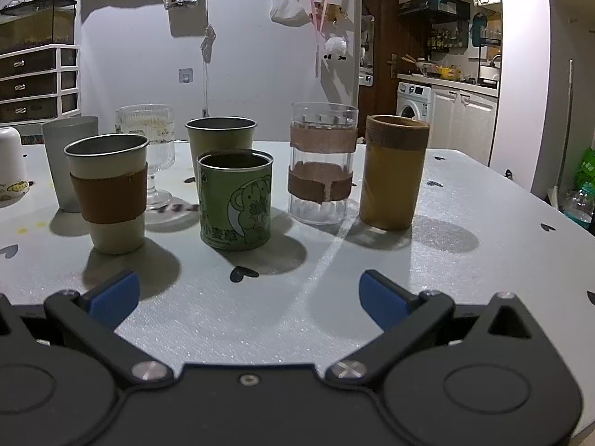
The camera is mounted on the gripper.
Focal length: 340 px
If you traced a finger across the picture starting from its left side, would it hit the white cup located at (108, 167) after the green cup located at (236, 177)? no
If the white cup located at (108, 167) were pushed sideways toward the image's nearest edge, would it go left or right? left
An instruction says 'move ___ from the green cup located at (236, 177) to reach the grey tumbler located at (61, 132)' in the camera's view. Which word would make it wrong, right or left? right
